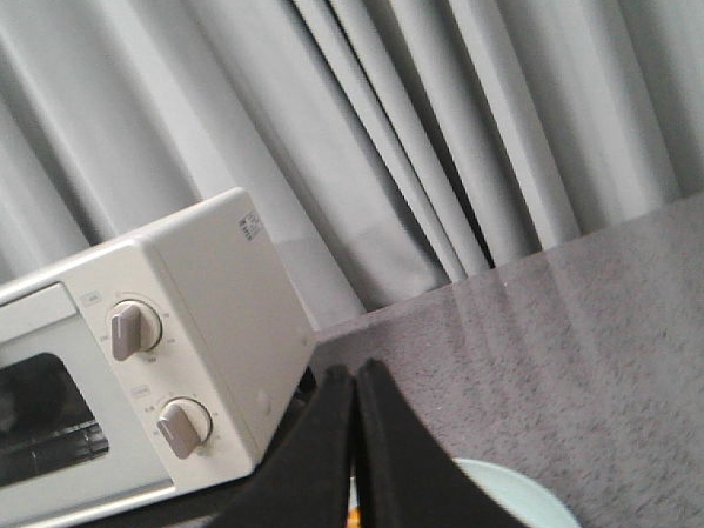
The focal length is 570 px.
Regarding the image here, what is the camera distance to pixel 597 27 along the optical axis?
60.7cm

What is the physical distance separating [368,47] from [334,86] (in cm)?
6.2

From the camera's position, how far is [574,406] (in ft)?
1.207

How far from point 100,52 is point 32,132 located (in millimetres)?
143

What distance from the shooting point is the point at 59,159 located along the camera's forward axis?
0.742 metres

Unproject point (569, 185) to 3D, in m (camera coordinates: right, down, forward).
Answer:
(0.263, -0.095, 0.693)

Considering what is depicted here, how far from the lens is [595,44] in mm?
611

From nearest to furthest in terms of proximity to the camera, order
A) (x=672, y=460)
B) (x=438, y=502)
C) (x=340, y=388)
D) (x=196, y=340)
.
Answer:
(x=438, y=502)
(x=340, y=388)
(x=672, y=460)
(x=196, y=340)

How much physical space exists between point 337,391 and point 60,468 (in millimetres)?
420

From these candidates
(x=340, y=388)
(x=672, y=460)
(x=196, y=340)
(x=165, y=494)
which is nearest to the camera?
(x=340, y=388)

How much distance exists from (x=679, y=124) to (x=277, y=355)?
0.513 meters

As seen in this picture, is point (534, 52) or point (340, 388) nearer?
point (340, 388)

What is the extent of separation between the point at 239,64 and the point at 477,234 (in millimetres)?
362

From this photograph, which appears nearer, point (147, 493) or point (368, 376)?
point (368, 376)

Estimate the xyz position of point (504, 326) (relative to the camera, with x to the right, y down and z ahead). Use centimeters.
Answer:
(13.8, 5.6, 52.1)

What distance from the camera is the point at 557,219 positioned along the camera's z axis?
0.668 meters

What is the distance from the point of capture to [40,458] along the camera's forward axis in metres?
0.441

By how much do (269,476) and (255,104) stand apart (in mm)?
688

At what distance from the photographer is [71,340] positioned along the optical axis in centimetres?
39.7

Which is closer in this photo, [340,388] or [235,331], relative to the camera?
[340,388]

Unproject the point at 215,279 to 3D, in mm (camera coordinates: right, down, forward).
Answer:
(-101, 11, 430)

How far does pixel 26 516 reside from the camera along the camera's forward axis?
44.9 centimetres

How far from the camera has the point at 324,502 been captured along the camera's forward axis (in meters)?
0.069
